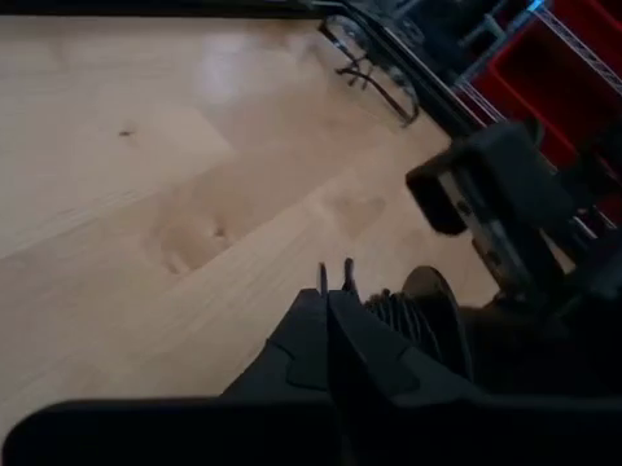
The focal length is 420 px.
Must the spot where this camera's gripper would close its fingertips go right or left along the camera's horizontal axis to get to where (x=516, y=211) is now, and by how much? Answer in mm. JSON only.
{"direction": "right", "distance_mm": 59}

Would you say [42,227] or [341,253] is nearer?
[42,227]

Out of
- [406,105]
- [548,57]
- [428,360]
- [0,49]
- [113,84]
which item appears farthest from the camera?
[548,57]

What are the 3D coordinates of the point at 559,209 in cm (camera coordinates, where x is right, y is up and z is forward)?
(7.6, 0.7, 13.3)

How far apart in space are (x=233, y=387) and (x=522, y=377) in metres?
0.11

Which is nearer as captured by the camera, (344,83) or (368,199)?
(368,199)

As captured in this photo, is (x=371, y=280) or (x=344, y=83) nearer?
(x=371, y=280)

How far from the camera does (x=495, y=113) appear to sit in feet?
5.33

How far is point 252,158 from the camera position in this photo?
0.876 ft

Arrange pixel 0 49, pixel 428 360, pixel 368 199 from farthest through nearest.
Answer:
pixel 368 199
pixel 0 49
pixel 428 360

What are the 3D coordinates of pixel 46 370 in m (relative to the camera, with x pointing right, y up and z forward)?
(-0.087, -0.045, 0.132)

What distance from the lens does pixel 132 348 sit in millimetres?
153

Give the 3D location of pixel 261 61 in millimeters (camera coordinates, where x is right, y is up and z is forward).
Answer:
(-43, 146, 356)

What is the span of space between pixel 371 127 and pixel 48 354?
340mm

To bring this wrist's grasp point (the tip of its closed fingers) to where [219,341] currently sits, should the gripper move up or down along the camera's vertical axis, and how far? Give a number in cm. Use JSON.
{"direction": "down", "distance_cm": 2.6}

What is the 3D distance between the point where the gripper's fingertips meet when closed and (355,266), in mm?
156

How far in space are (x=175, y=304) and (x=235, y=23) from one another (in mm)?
292

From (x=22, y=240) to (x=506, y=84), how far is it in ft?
5.74

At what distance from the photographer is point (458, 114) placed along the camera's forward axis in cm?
54.8

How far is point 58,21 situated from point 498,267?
0.27 metres

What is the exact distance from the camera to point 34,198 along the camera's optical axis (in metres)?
0.16

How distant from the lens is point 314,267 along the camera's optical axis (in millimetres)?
241

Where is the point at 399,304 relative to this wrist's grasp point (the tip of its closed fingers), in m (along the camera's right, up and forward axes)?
(0.023, -0.002, 0.021)

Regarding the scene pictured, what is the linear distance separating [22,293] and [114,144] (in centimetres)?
9.3

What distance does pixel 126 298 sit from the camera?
16.3 cm

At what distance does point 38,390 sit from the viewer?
127 mm

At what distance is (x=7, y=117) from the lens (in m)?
0.18
